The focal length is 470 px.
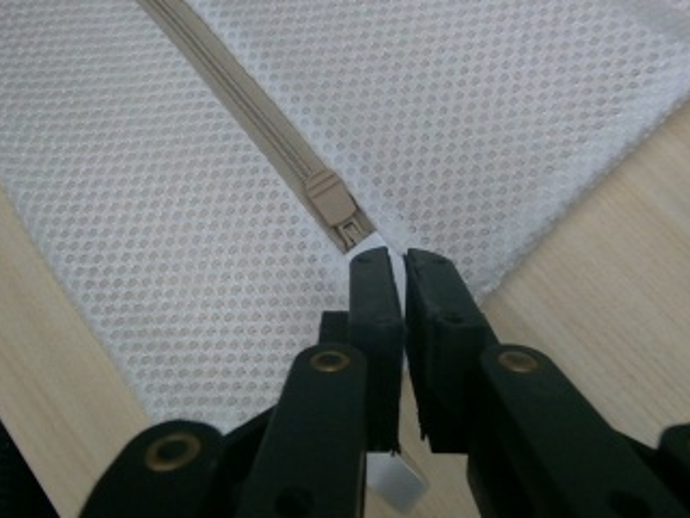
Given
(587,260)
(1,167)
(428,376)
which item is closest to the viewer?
(428,376)

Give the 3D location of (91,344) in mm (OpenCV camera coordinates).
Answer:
(-77, 26, 144)

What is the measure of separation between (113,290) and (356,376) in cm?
11.1

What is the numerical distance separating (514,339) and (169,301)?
10.2cm

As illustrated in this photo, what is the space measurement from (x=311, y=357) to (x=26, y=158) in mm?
144

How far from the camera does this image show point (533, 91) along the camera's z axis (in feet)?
0.473

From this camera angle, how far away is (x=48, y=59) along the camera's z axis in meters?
0.163

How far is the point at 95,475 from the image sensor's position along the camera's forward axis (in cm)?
13.7

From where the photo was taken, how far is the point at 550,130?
142 mm

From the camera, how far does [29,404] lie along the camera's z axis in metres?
0.142

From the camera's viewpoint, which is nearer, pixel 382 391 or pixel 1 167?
pixel 382 391

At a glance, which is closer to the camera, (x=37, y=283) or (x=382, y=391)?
(x=382, y=391)

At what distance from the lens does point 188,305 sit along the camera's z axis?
0.142 m

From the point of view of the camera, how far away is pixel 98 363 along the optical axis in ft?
0.468

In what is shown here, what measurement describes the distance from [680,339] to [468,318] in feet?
0.318

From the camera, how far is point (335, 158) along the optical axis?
0.146 m

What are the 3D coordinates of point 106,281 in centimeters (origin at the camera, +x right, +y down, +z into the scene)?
(-7.4, 0.7, 14.7)
